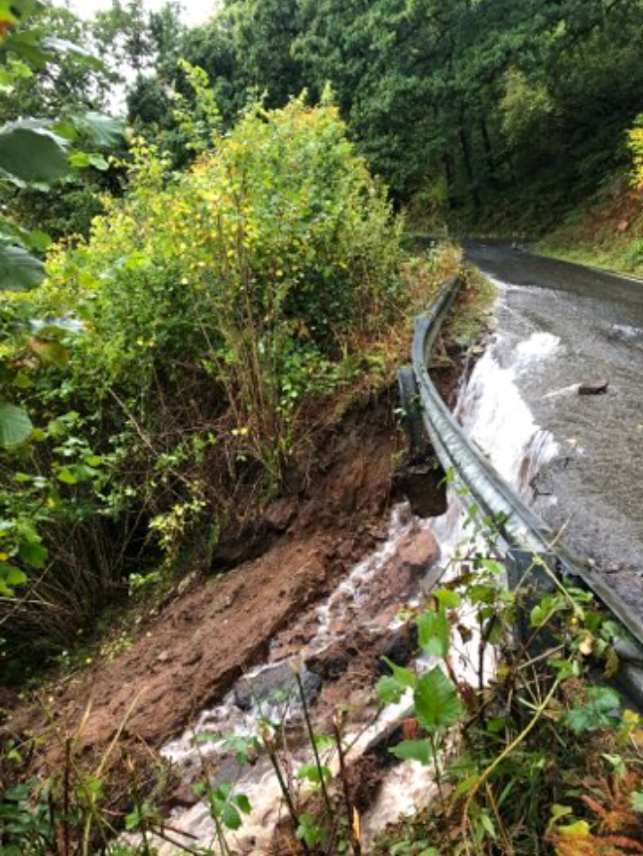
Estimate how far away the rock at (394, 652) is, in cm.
441.8
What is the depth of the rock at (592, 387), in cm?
620.7
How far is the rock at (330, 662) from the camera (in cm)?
461.3
